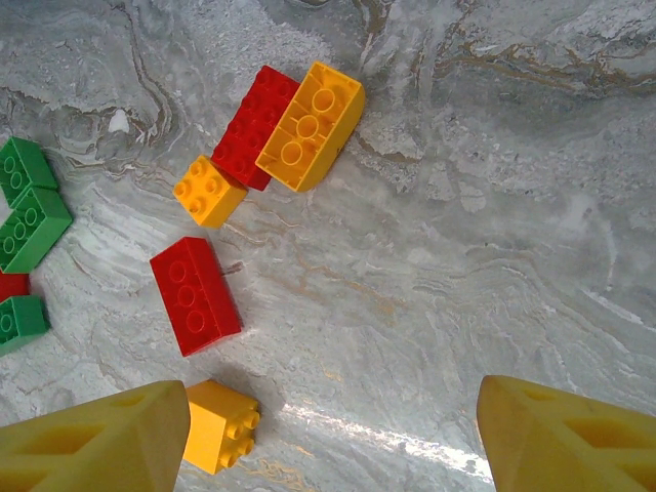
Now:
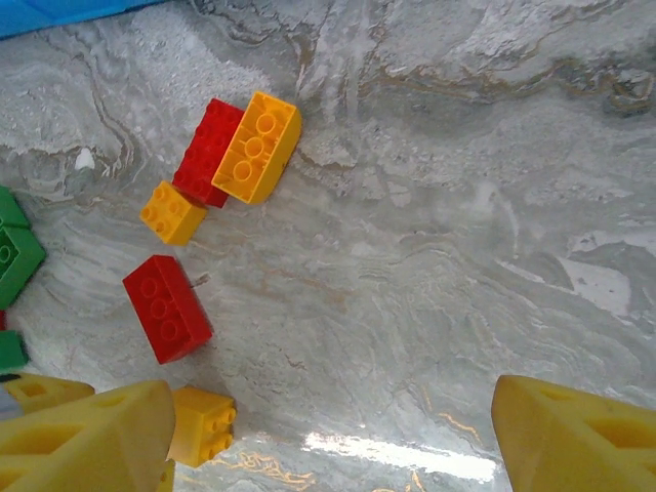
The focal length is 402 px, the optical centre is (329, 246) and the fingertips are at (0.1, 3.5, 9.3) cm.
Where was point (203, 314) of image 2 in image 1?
[233, 306]
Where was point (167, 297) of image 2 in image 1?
[196, 285]
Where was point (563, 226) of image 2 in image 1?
out of view
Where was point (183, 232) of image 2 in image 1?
[219, 214]
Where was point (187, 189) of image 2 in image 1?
[226, 167]
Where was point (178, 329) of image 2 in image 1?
[205, 321]
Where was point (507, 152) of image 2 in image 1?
[614, 160]
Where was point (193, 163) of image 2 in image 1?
[236, 138]
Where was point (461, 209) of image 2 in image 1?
[546, 224]
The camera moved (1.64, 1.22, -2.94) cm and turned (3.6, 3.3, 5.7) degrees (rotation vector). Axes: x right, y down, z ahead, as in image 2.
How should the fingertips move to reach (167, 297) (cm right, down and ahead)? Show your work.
In image 1: (196, 285)
Lens distortion: small
Corrected for the turn = (196, 285) rotated by (-3.6, -3.3, -5.7) degrees = (174, 326)
Shift in y = 326 - 297 = 29 px
Pixels from centre = 326 - 246 = 80 px
Depth = (focal length * move down - pixels from centre * move ahead) / shift = (402 * 1.22 - 80 * (-2.94)) / 29 = (490.44 - (-235.2)) / 29 = 725.64 / 29 = 25.0 cm
Right of the camera = (x - centre x) * depth / focal length = (167 - 329) * 25.0 / 402 = -10.1 cm
Down from the camera = (y - centre y) * depth / focal length = (297 - 246) * 25.0 / 402 = 3.2 cm
Offset = (right, down, depth) - fingertips = (-10.1, 3.2, 25.0) - (0.1, 3.5, 9.3) = (-10.2, -0.3, 15.7) cm
Between the fingers? no
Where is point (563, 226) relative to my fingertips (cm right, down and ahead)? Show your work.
In image 1: out of view, so can't triangulate
Depth by eye ≈ 20.3 cm
Right of the camera = (x - centre x) * depth / focal length = (563 - 329) * 20.3 / 402 = 11.8 cm
Down from the camera = (y - centre y) * depth / focal length = (226 - 246) * 20.3 / 402 = -1.0 cm
Offset = (right, down, depth) - fingertips = (11.8, -1.0, 20.3) - (0.1, 3.5, 9.3) = (11.7, -4.5, 11.0) cm
Between the fingers? no
